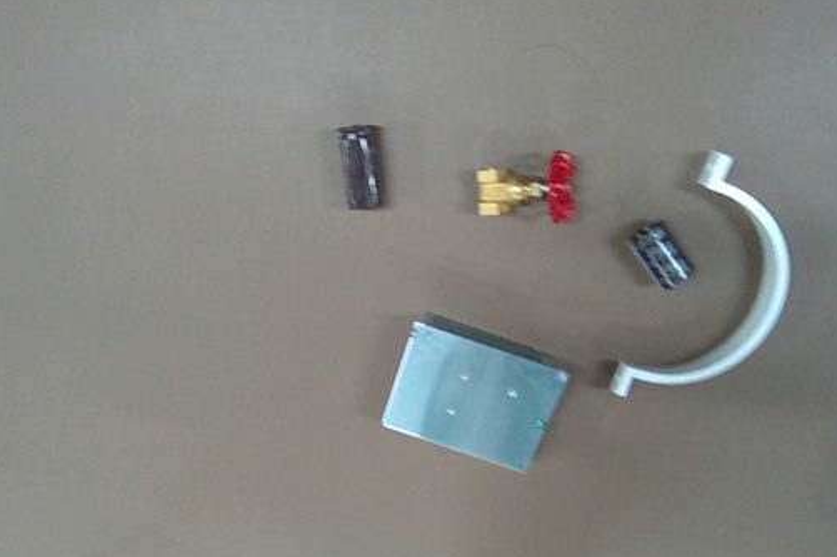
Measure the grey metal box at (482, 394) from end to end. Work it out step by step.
True span: about 13.2 cm
Opposite edges: (398, 367), (550, 417)
Apparent span = sqrt((550 - 398)^2 + (417 - 367)^2) = 160 px
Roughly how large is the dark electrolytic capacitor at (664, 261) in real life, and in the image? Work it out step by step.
True span: about 5.2 cm
Opposite edges: (642, 228), (680, 284)
Apparent span = sqrt((680 - 642)^2 + (284 - 228)^2) = 68 px
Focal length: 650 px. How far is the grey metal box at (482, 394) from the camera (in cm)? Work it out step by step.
Distance from the camera = focal length * true span / apparent span = 650 * 13.2 / 160 = 53.6 cm
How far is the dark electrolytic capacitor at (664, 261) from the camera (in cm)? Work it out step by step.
Distance from the camera = focal length * true span / apparent span = 650 * 5.2 / 68 = 49.7 cm
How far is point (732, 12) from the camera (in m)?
0.449
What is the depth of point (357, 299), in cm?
55.7
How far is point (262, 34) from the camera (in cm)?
49.1
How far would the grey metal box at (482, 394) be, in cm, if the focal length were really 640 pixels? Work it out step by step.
Distance from the camera = focal length * true span / apparent span = 640 * 13.2 / 160 = 52.8 cm
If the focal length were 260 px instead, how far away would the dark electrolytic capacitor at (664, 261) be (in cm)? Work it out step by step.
Distance from the camera = focal length * true span / apparent span = 260 * 5.2 / 68 = 19.9 cm
